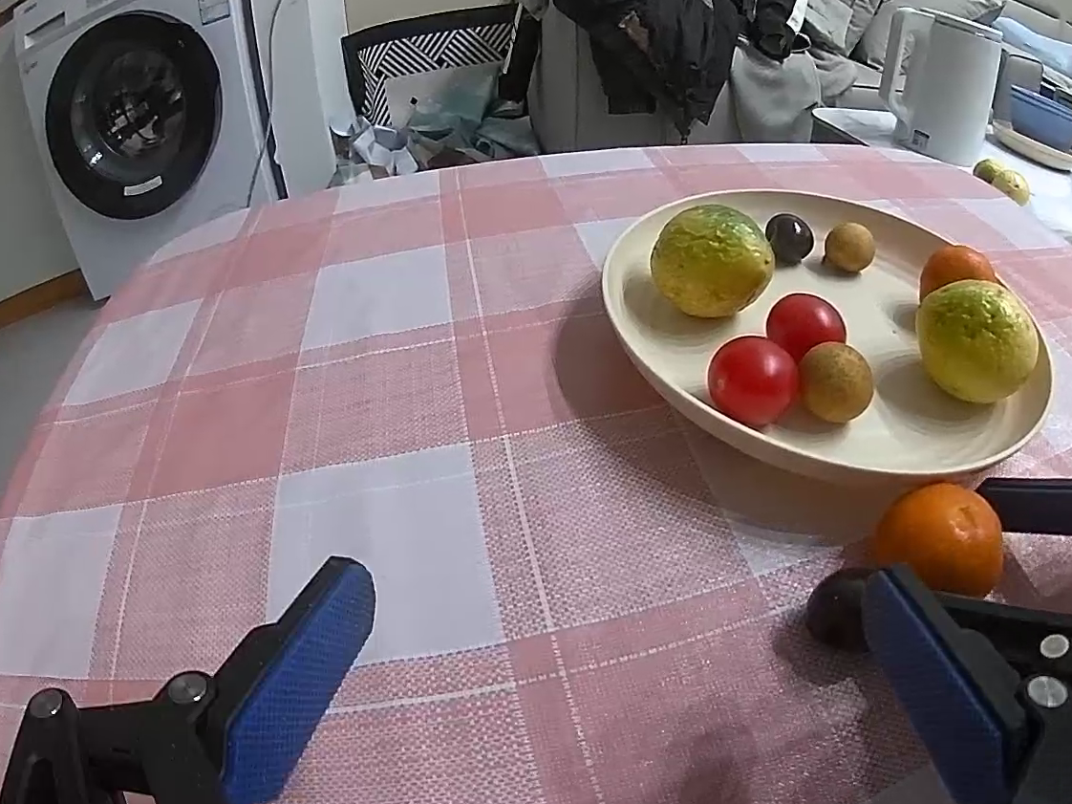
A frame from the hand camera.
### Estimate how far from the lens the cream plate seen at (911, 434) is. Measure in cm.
Depth: 20.9 centimeters.

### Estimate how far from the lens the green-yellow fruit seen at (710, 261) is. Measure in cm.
Depth: 22.9 centimeters.

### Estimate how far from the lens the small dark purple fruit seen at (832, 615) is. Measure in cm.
Depth: 14.8 centimeters.

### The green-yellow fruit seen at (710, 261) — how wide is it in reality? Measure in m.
Best guess: 0.048 meters.

